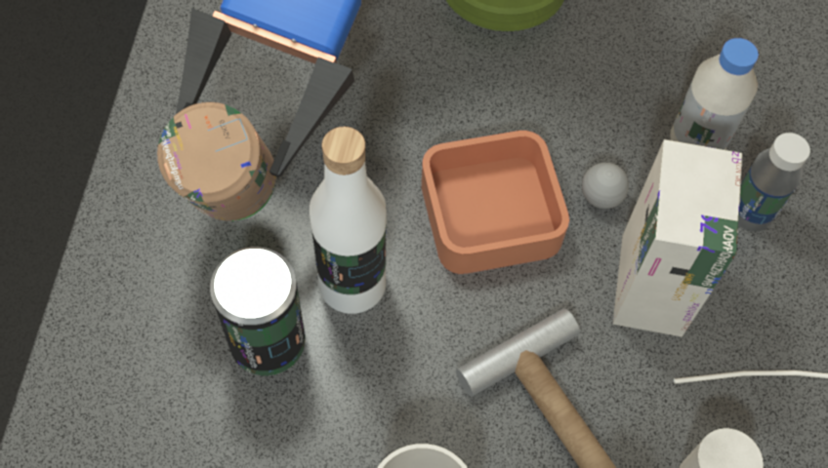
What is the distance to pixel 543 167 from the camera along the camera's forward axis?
98.0cm

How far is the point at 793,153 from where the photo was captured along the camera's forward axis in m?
0.896

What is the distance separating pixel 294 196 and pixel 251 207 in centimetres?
12.8

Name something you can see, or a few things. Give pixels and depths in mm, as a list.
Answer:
- ball (604, 185): 962 mm
- can (259, 310): 807 mm

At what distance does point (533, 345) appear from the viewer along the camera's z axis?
903 millimetres

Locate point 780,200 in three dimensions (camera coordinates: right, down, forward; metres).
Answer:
(0.323, -0.030, 0.937)

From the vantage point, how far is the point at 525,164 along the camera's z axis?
3.323 feet

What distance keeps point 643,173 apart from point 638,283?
7.29 inches

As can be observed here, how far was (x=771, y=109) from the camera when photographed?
3.455 feet

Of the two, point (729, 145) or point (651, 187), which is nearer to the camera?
point (651, 187)

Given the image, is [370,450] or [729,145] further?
[729,145]

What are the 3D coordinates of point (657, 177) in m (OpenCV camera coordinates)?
(0.191, -0.044, 0.834)

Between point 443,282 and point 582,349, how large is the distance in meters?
0.136

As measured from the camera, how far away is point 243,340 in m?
0.839

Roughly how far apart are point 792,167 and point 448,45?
14.33 inches

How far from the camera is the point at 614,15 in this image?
1103mm

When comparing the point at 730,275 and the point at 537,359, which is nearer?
the point at 537,359

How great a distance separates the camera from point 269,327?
0.818 meters
